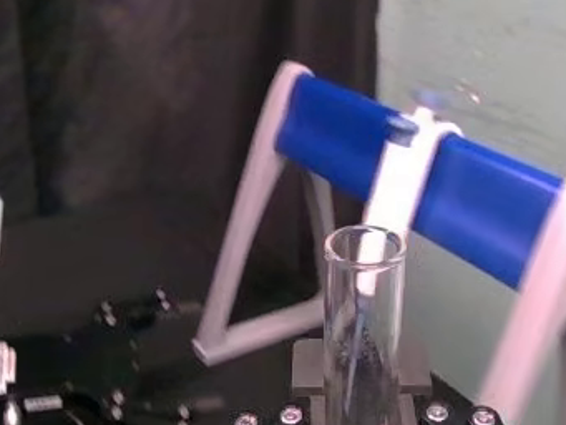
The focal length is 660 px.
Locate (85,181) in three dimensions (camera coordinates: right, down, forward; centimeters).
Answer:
(-25.6, -4.1, 85.7)

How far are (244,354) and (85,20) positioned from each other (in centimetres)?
42.5

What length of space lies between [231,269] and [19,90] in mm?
350

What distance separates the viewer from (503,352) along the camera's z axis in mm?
370

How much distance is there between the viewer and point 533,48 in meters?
0.763

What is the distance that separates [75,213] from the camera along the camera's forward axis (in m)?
0.848

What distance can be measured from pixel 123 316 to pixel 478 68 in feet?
1.892

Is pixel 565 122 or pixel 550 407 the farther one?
pixel 550 407

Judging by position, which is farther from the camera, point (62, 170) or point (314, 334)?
point (62, 170)

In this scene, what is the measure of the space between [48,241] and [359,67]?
0.482 metres

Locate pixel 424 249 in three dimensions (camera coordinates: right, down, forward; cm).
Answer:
(21.5, 5.6, 99.9)

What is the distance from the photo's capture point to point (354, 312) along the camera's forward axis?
0.141m

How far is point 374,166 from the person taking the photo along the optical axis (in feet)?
1.528

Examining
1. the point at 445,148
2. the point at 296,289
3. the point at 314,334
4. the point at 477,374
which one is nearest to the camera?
the point at 445,148

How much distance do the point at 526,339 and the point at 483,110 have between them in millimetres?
541

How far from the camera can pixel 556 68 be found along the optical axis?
0.747 metres

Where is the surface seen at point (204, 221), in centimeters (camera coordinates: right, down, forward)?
(-10.1, 1.0, 85.7)

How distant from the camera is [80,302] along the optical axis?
2.262 feet

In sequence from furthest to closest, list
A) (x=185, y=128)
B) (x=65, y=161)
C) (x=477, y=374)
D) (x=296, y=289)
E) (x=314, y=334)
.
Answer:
(x=477, y=374) > (x=185, y=128) > (x=65, y=161) > (x=296, y=289) > (x=314, y=334)

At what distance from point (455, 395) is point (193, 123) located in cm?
49.2

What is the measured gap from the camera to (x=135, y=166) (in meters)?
0.883

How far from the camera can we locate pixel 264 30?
869mm

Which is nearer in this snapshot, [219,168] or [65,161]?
[65,161]
